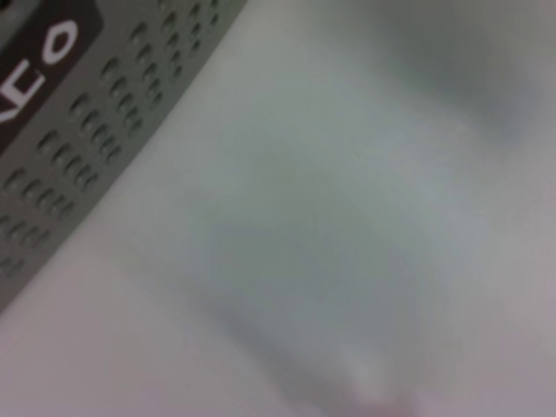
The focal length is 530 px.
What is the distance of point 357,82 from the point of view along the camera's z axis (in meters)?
0.20

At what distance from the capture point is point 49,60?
0.09m

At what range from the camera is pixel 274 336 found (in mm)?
189

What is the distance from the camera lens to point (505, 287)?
203 millimetres

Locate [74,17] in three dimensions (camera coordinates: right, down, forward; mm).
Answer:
(-33, -33, 89)

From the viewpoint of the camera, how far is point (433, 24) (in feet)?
0.69

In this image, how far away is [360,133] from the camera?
203mm

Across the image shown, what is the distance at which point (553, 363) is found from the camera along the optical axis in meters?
0.20

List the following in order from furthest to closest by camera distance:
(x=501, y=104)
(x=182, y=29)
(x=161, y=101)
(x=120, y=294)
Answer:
(x=501, y=104)
(x=120, y=294)
(x=161, y=101)
(x=182, y=29)

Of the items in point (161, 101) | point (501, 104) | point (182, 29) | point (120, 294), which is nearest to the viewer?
point (182, 29)

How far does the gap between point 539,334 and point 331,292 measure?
3.21 inches

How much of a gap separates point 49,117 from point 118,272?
9.1 cm

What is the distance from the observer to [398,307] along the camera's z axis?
7.74 inches

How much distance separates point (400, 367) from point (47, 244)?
0.13 meters

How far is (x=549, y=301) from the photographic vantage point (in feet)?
0.67

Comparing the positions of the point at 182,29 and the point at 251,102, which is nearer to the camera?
the point at 182,29

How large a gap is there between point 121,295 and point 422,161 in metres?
0.12

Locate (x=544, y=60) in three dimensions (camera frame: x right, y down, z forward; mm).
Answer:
(110, -61, 216)

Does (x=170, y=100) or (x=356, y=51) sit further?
(x=356, y=51)

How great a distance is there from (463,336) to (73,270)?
0.14 metres

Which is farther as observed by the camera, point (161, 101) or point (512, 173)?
point (512, 173)

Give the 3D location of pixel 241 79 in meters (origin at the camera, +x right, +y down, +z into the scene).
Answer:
(-0.011, -0.050, 0.199)

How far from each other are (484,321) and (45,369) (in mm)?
157
